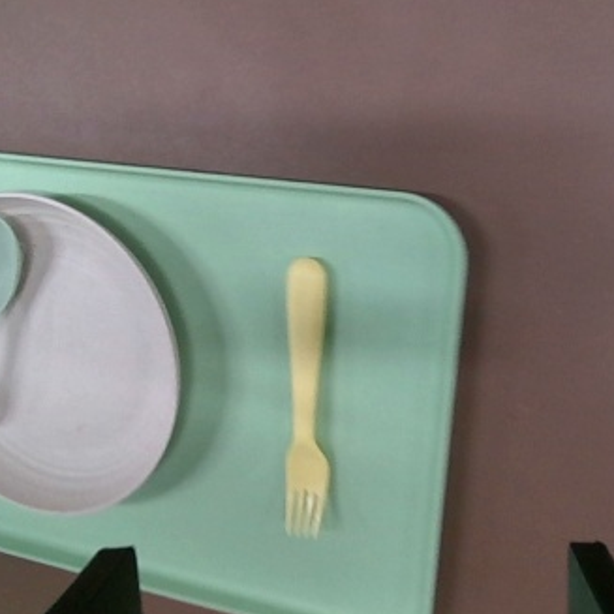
How far ahead of the fingertips is the fork at column 307, row 391, measured along the gripper's pointing direction? (in centimeters)
23.8 cm
Must the jaws be moved left so they line up with the fork at column 307, row 391?
yes
